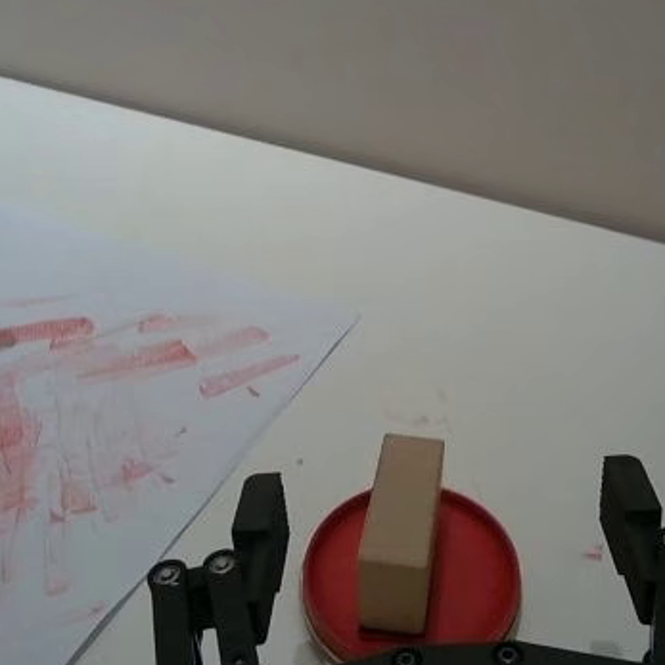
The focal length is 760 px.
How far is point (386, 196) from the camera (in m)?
0.440
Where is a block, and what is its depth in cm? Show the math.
Location: (401, 518)
Edge pixels: (365, 529), (433, 537)
Span in pixels = sqrt((433 - 365)^2 + (537 - 529)^2) = 68 px
Real span: about 1.9 cm
Depth = focal length * real span / span in pixels = 760 * 1.9 / 68 = 21.2 cm
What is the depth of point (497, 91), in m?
0.414
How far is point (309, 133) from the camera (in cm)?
47.9
